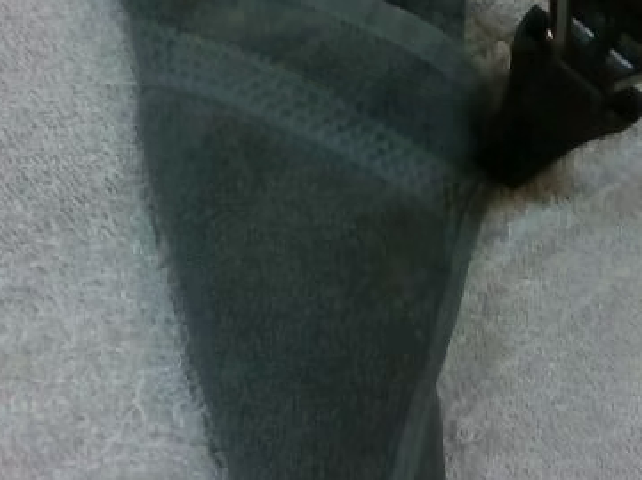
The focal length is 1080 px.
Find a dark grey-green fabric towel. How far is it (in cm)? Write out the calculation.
Location: (313, 91)
Opposite edges: (174, 289), (470, 244)
Size in the image = sqrt((470 - 174)^2 + (289 - 244)^2) = 299 px
True size: about 9.9 cm
Depth = focal length * true size / size in the image = 1080 * 9.9 / 299 = 35.8 cm
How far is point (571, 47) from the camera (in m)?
0.32
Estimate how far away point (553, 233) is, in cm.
38.7
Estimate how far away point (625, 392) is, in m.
0.37
